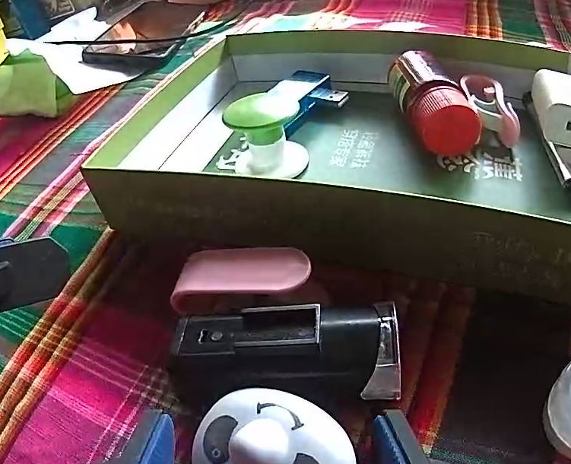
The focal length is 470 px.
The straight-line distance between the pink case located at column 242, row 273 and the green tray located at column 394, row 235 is 50 millimeters.
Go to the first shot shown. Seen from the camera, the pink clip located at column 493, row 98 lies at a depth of 214 millimeters.
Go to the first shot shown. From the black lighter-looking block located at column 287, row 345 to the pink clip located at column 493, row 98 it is 170 millimeters.
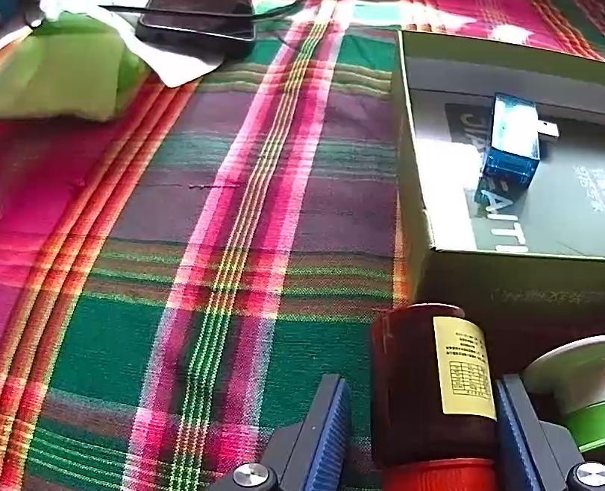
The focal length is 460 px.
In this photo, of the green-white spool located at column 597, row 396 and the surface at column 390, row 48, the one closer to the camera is the green-white spool located at column 597, row 396.
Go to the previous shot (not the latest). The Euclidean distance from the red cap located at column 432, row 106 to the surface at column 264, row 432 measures 150 millimeters.
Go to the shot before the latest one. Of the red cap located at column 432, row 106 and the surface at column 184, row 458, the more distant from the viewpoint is the red cap located at column 432, row 106.
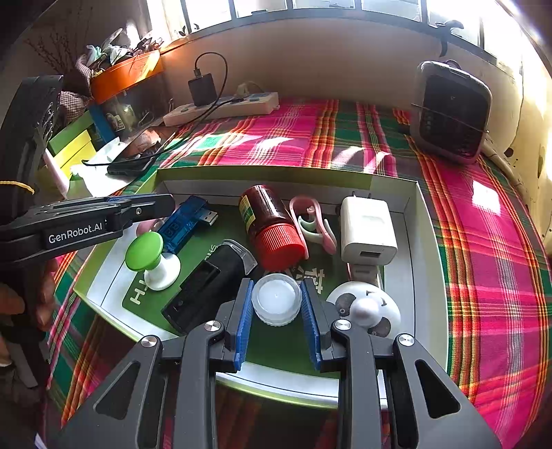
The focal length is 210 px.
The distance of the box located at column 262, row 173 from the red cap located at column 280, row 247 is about 76 millimeters.
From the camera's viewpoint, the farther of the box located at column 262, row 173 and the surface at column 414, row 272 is the box located at column 262, row 173.
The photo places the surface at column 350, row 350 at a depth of 63 millimeters.
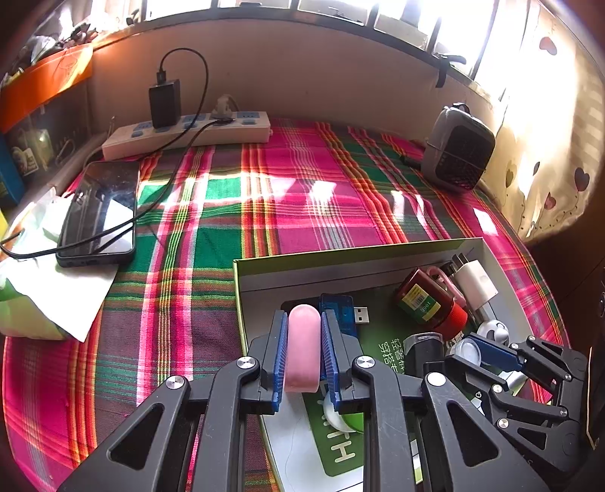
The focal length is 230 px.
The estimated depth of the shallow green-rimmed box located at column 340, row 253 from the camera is 148 millimeters.
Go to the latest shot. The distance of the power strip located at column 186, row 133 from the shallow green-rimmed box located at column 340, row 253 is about 263 millimeters.
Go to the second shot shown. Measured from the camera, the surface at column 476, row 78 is 220 millimeters away.
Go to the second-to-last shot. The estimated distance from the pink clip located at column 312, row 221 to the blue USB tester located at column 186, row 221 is 100 millimeters.
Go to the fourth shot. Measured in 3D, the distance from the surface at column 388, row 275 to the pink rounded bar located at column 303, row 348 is 103 millimeters.
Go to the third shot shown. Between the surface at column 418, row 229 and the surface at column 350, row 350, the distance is 107 millimeters.
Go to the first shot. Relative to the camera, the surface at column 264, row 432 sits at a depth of 102 millimeters.
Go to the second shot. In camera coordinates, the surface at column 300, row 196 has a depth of 182 millimeters.
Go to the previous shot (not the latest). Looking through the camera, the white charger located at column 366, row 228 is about 116 millimeters away.
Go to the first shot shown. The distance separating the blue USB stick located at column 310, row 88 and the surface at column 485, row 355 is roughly 164 millimeters.
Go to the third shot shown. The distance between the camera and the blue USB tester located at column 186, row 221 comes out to 164 millimeters.
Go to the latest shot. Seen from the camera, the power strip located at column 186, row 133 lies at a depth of 250 millimeters.
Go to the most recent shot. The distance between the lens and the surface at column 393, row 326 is 156 millimeters.
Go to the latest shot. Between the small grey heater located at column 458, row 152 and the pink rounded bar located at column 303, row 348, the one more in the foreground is the pink rounded bar.
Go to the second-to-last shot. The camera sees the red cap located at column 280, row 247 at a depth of 119 millimeters.
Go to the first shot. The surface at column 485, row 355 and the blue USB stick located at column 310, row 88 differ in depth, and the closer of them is the surface at column 485, row 355.
